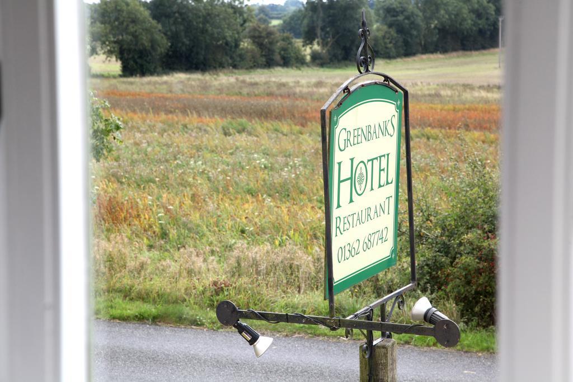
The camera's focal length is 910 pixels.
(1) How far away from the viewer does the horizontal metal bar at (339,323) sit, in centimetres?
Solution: Approximately 463.4 cm.
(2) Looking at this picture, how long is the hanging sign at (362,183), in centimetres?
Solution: About 103.5 cm, I think.
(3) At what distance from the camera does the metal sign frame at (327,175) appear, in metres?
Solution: Somewhere near 4.385 m.
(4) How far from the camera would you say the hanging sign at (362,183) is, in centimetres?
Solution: I'd estimate 464.4 cm.
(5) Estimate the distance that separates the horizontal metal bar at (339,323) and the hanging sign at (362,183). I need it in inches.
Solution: roughly 28.5 in
